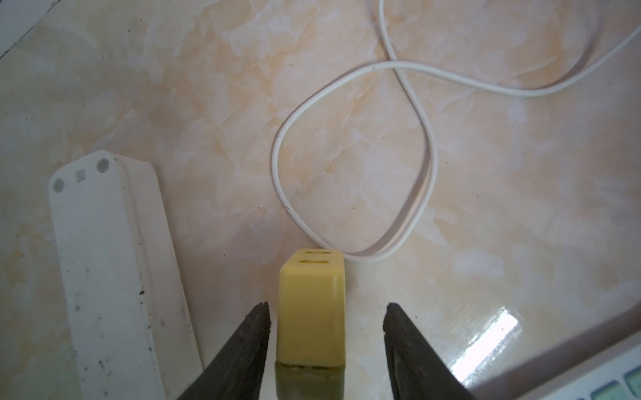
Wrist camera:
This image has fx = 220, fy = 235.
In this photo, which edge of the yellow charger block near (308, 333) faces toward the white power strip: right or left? left
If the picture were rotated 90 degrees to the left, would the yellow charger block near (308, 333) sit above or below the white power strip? above
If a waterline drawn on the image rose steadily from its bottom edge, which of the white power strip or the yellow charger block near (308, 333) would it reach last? the white power strip
